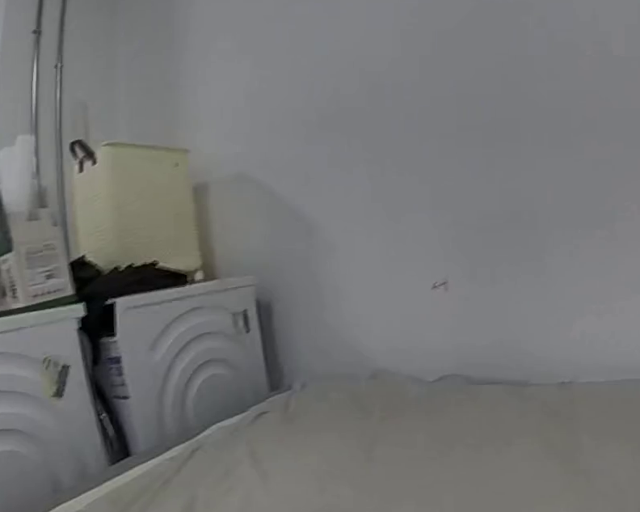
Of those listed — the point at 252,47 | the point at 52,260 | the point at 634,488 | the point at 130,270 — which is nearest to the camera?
the point at 634,488

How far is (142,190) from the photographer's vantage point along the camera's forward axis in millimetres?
1497

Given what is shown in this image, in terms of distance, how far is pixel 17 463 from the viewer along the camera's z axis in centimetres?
76.1

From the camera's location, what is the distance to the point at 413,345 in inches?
53.93

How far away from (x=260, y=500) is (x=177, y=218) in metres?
1.18

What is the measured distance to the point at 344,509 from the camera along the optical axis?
58.0cm

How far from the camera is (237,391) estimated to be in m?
1.39

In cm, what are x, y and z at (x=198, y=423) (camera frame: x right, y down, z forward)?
(-35.2, 47.0, 122.5)

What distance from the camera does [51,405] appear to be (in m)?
0.86

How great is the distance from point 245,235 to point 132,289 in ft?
2.01

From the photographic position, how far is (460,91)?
1254 mm

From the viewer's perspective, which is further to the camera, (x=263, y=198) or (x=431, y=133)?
(x=263, y=198)

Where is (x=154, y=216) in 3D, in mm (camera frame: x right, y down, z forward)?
(-570, -146, 1536)

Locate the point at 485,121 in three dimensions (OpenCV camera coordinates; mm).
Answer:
(460, -389, 1223)

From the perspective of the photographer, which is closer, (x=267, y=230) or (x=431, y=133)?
(x=431, y=133)

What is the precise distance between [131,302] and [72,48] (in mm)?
1601

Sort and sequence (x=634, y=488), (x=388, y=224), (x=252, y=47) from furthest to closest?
(x=252, y=47) → (x=388, y=224) → (x=634, y=488)

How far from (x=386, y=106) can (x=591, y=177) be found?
2.098 feet

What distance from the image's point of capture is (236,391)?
1387mm

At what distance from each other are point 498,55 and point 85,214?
139.5 centimetres

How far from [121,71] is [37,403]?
182.2 centimetres

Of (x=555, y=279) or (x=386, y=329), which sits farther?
(x=386, y=329)

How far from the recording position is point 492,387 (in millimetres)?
1058
